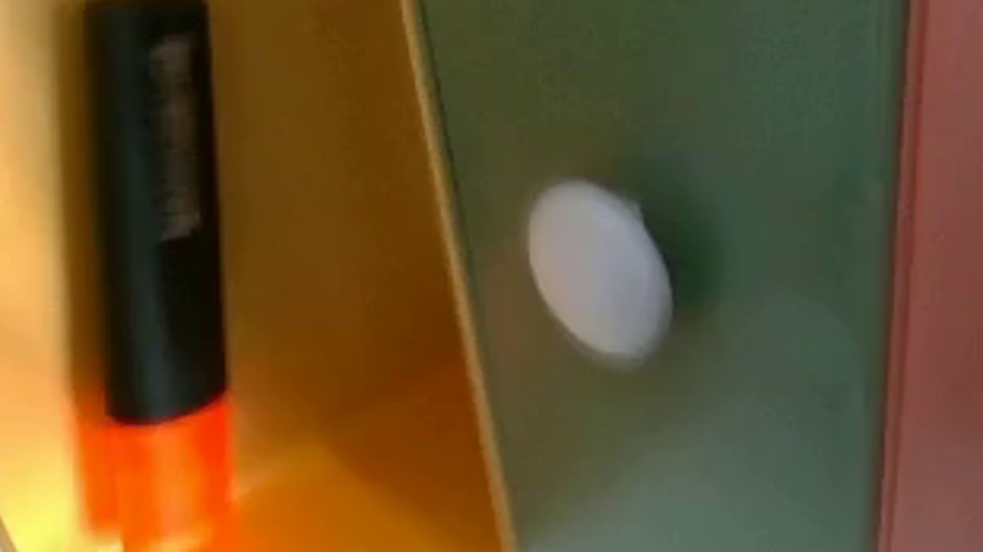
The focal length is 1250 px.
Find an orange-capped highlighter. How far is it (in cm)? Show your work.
Location: (144, 39)
Endpoints: (104, 279), (221, 273)
Size in pixels = √((221 − 104)² + (279 − 273)²) = 117 px
Real size ≈ 2.1 cm
Distance from the camera = focal length × real size ÷ size in pixels = 1250 × 2.1 ÷ 117 = 22.4 cm
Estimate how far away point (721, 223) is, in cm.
13.1
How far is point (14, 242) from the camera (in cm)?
22.0
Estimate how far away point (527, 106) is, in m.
0.15
